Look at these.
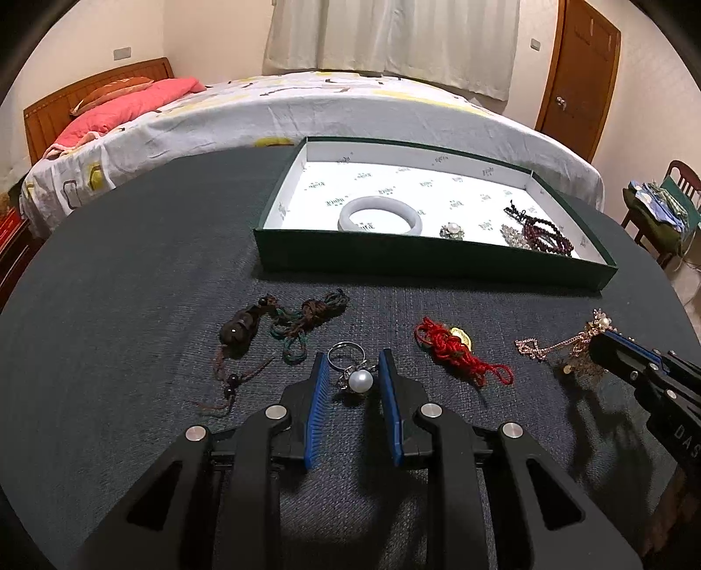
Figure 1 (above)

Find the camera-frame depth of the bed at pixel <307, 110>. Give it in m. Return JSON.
{"estimate_m": 0.415}
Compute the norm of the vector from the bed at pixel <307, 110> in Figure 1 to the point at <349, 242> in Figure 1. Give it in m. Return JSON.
{"estimate_m": 0.414}
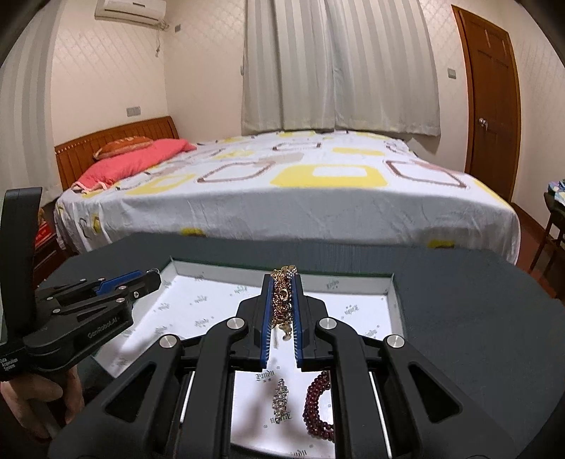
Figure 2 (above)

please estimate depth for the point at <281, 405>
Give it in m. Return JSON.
{"estimate_m": 0.147}
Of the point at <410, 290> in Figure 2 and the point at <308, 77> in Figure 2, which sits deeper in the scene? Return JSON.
{"estimate": "point at <308, 77> in Figure 2"}
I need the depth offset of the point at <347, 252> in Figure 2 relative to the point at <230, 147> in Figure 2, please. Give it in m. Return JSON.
{"estimate_m": -0.864}
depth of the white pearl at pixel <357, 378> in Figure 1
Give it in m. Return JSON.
{"estimate_m": 0.120}
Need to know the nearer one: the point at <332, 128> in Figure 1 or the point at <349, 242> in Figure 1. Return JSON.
{"estimate": "point at <349, 242> in Figure 1"}
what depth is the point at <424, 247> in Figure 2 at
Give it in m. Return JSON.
{"estimate_m": 0.362}
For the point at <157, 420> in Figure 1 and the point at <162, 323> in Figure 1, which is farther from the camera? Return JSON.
{"estimate": "point at <162, 323> in Figure 1"}
